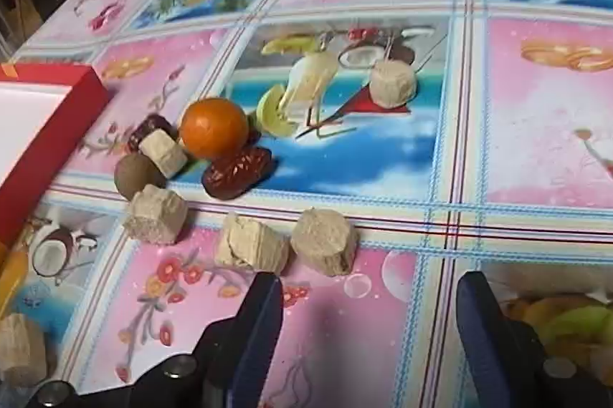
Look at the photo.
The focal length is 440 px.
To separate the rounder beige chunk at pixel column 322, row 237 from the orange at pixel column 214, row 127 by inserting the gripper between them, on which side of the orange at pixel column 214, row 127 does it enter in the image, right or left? right
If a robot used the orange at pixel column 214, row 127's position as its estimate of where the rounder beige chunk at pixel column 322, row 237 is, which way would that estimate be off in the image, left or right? left
